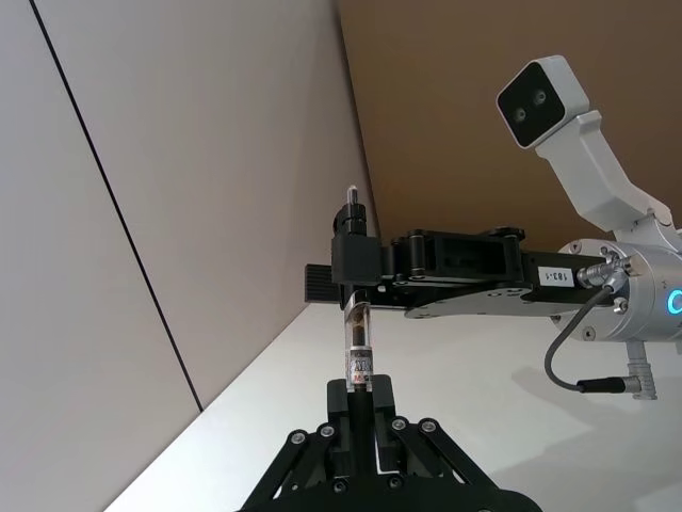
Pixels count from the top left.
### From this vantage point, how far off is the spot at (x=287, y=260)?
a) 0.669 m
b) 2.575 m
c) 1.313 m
a) 0.669 m

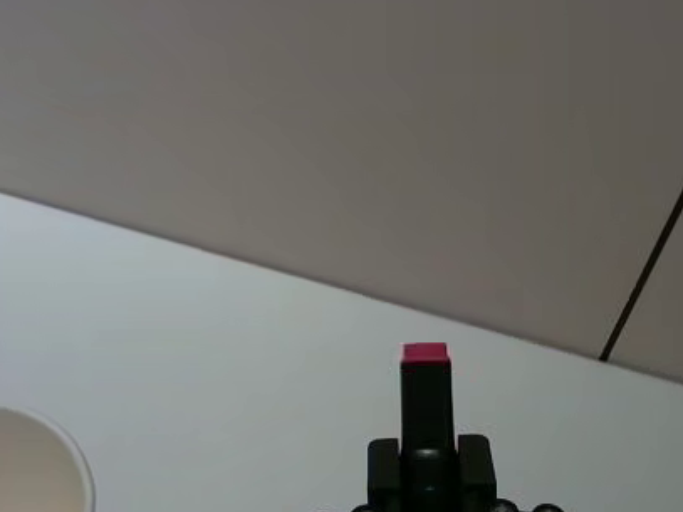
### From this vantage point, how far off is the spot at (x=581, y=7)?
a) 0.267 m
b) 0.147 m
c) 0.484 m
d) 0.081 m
a) 0.267 m

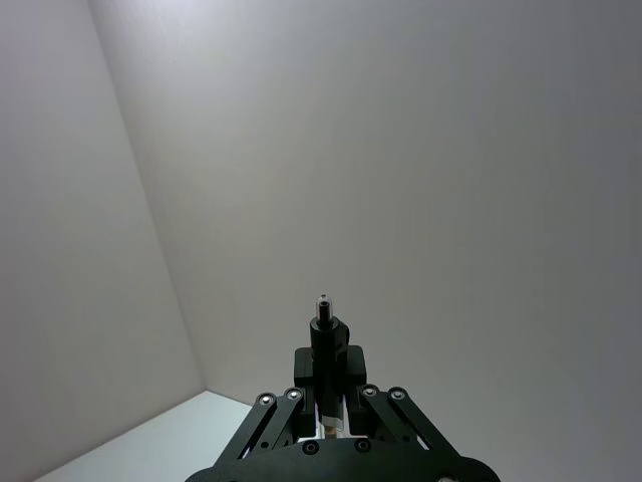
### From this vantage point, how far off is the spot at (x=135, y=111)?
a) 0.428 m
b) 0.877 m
b) 0.877 m

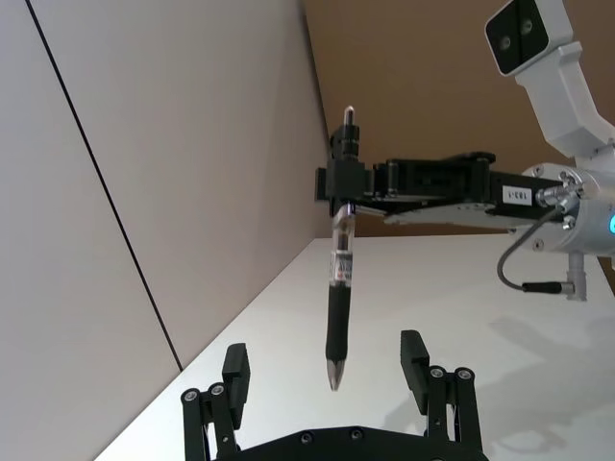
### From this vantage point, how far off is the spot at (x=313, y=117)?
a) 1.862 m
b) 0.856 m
b) 0.856 m

